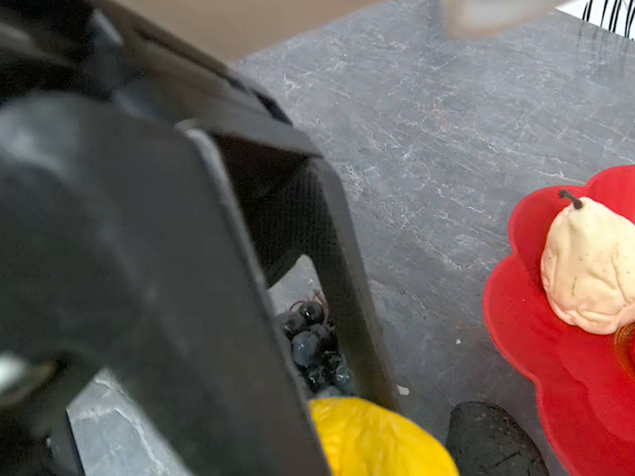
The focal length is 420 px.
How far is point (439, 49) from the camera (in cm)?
55.0
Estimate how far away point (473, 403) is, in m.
0.244
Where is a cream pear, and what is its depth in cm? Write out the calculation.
Location: (594, 266)
Endpoints: (570, 324), (623, 217)
Apparent size = √((623 − 570)² + (324 − 217)²) = 119 px
Real size ≈ 7.3 cm
Distance from the camera = focal length × real size / apparent size = 420 × 7.3 / 119 = 25.8 cm
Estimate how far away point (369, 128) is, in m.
0.456
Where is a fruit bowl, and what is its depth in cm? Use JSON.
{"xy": [627, 456], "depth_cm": 23.8}
